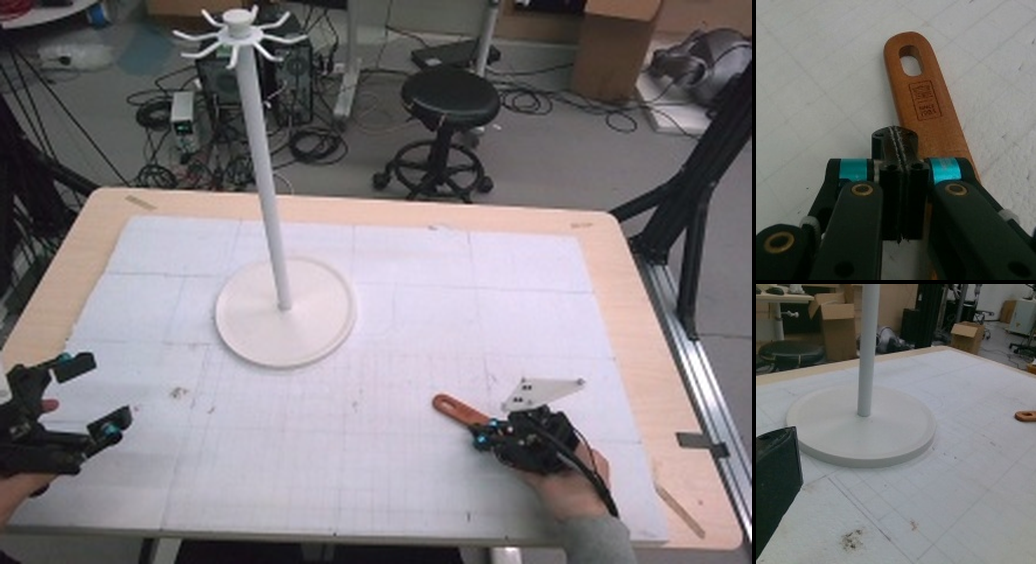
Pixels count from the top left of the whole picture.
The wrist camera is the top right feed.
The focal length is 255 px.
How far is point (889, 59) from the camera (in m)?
0.127
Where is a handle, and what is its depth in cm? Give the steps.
Location: (923, 92)
Edge pixels: (897, 112), (948, 94)
Size in pixels = √((948 - 897)² + (112 - 94)²) = 54 px
Real size ≈ 2.4 cm
Depth = focal length × real size / size in pixels = 255 × 2.4 / 54 = 11.3 cm
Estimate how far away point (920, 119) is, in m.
0.110
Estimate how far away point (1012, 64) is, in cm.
12.4
